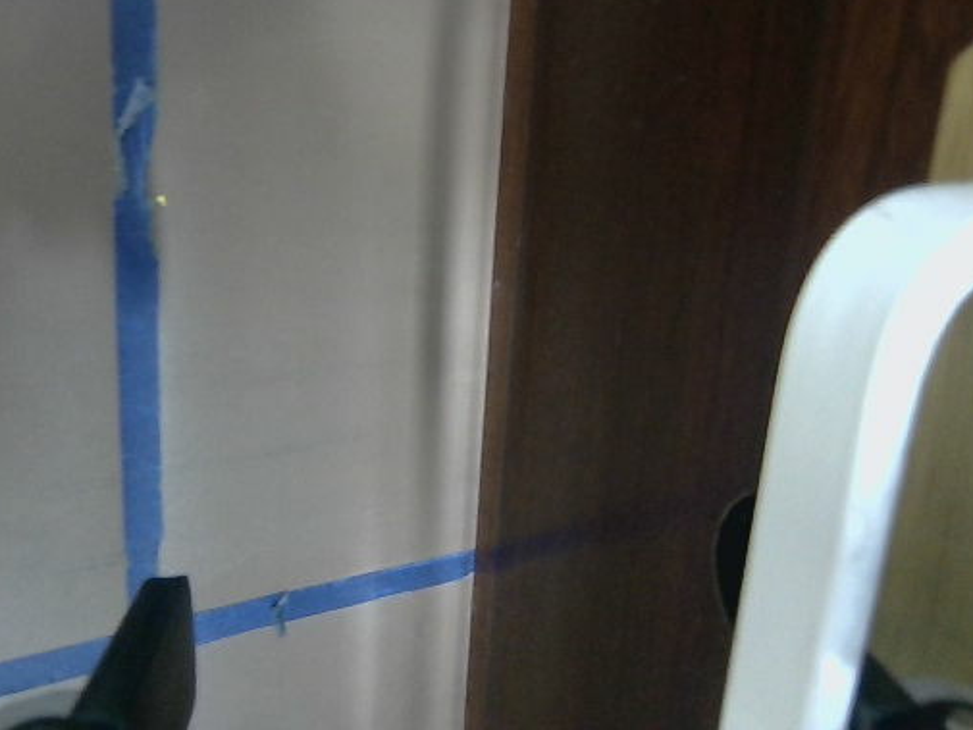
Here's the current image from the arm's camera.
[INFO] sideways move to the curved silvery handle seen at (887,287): right by 2.2 in
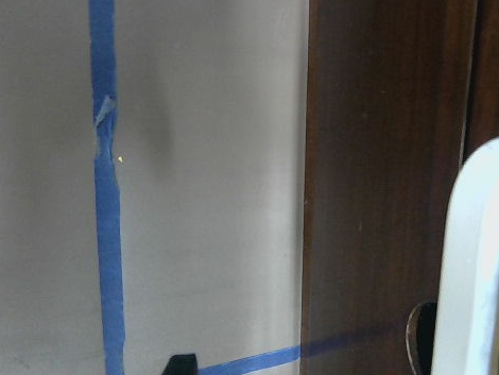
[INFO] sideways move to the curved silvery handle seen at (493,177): right by 1.2 in
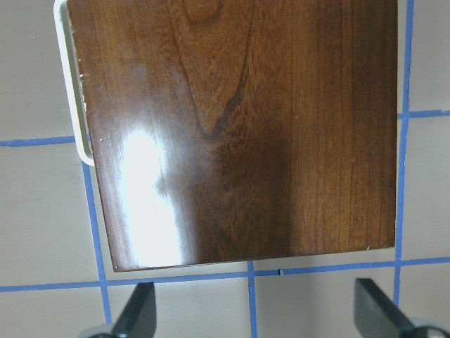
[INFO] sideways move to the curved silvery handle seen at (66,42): left by 6.7 in
